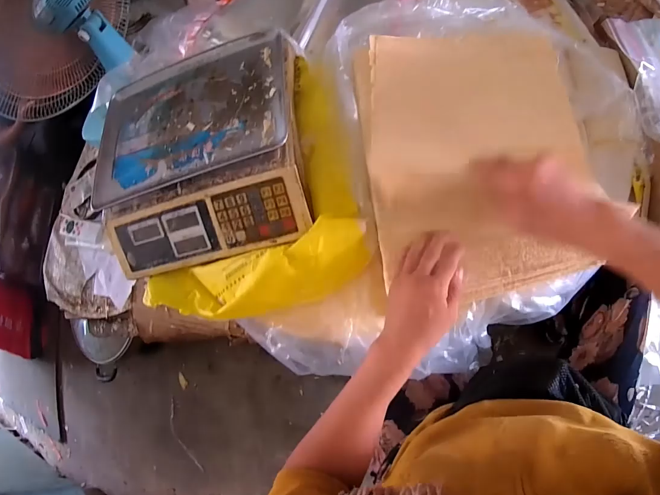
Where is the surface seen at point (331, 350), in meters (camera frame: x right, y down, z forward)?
(-0.004, 0.133, 0.473)

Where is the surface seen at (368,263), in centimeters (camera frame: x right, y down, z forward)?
(4.9, 2.0, 46.9)

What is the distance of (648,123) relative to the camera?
1.186ft

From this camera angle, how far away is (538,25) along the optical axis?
48.5 centimetres

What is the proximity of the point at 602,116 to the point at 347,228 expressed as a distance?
16.15 inches

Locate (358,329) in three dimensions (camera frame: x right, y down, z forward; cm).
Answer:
(3.3, 10.5, 47.2)

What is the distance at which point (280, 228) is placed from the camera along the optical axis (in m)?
0.49

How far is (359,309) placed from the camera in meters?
0.47

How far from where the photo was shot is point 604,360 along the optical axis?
0.43 meters

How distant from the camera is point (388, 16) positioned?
0.52m

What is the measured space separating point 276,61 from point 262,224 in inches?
9.13

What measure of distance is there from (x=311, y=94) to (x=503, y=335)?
2.490 feet

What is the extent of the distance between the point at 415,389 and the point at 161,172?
18.23 inches

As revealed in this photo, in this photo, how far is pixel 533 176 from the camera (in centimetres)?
26.4

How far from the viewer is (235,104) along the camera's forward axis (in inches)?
19.01

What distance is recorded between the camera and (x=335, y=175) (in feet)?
1.70

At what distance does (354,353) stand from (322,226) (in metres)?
0.16

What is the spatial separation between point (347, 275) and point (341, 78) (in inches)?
10.89
